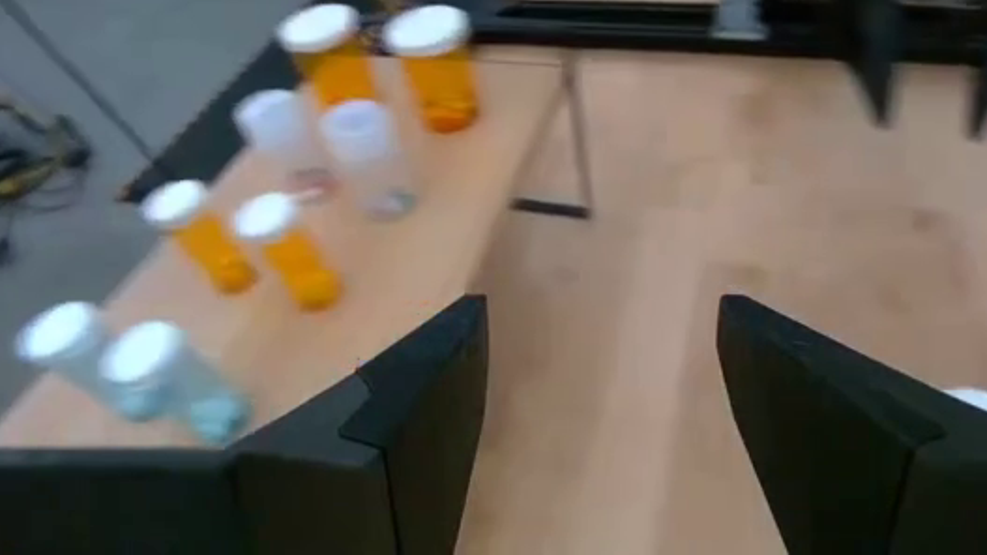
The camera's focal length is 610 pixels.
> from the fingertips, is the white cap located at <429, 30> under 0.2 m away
No.
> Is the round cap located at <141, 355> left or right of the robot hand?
Left.
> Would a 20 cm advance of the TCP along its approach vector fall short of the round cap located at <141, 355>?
No.
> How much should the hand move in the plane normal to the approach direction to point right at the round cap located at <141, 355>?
Left 0.160 m, down 0.067 m.
